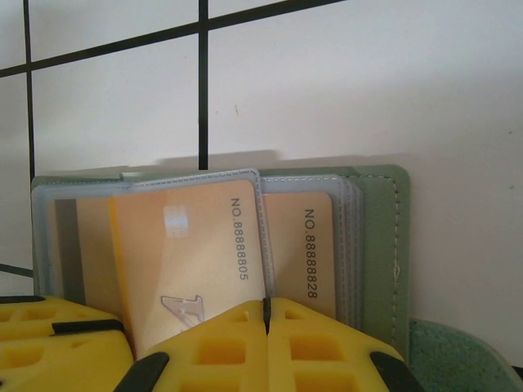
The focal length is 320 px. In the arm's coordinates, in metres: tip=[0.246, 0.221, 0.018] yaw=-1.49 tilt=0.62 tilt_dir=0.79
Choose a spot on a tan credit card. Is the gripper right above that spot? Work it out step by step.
Tan credit card: at (298, 216)
Spot straight below the gripper: (282, 306)
Gap right in the image ≈ 0.010 m
Gap up in the image ≈ 0.029 m
Image right, in the arm's axes = (cos(yaw), sin(yaw)) = (cos(-1.49), sin(-1.49)) = (0.081, -0.997)
Image up, in the arm's axes = (-sin(yaw), cos(yaw)) = (0.997, 0.081)
Move = gap right × image right + gap up × image up = 0.010 × (0.081, -0.997) + 0.029 × (0.997, 0.081) = (0.030, -0.008) m
New position = tip + move = (0.246, 0.221) + (0.030, -0.008) = (0.276, 0.213) m
Distance to move = √(0.030² + (-0.008)²) = 0.031 m
Lined up (within 0.02 m)? 0.031 ≥ 0.02, so no
